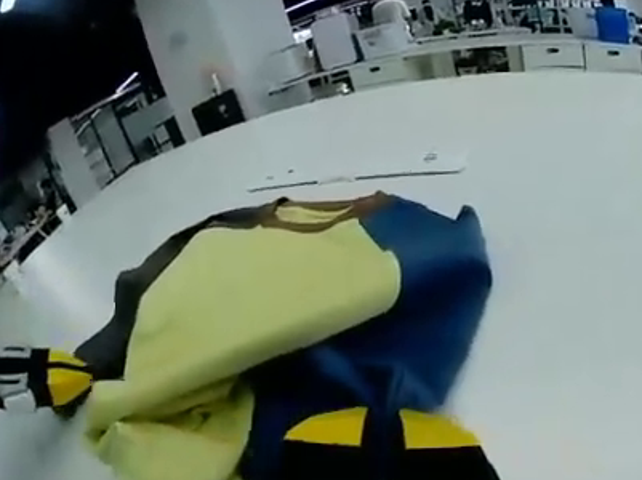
Which object has the greater depth, the spot at [535, 50] or the spot at [290, 31]?
Answer: the spot at [290, 31]
Now determine: the spot at [300, 352] or the spot at [170, 300], which is farther from the camera?
Answer: the spot at [170, 300]
Distance, the spot at [300, 352] to the spot at [324, 15]?
Answer: ~2457 millimeters
camera to the spot at [546, 127] distance pls
Answer: ~330 millimeters
